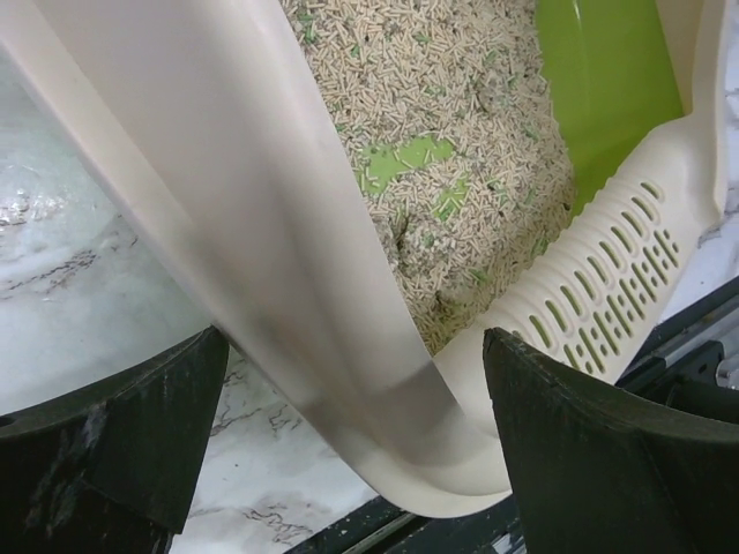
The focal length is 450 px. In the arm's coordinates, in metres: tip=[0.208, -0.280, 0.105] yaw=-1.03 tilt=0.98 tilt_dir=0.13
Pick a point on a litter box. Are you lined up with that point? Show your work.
Litter box: pixel (186, 100)
Going straight down, the gripper lands at: (353, 339)
Error right in the image ~ -0.057 m
Error up in the image ~ 0.056 m
Image right, in the arm's axes = (cos(yaw), sin(yaw)) = (cos(-1.03), sin(-1.03)) = (0.515, -0.857)
Image up, in the arm's axes = (-sin(yaw), cos(yaw)) = (0.857, 0.515)
Move = error right * image right + error up * image up = -0.057 * (0.515, -0.857) + 0.056 * (0.857, 0.515) = (0.019, 0.078) m
Goal = tip + move = (0.208, -0.280) + (0.019, 0.078) = (0.227, -0.202) m
Distance to move = sqrt(0.019**2 + 0.078**2) = 0.080 m
Lined up (within 0.02 m)? 0.080 >= 0.02, so no
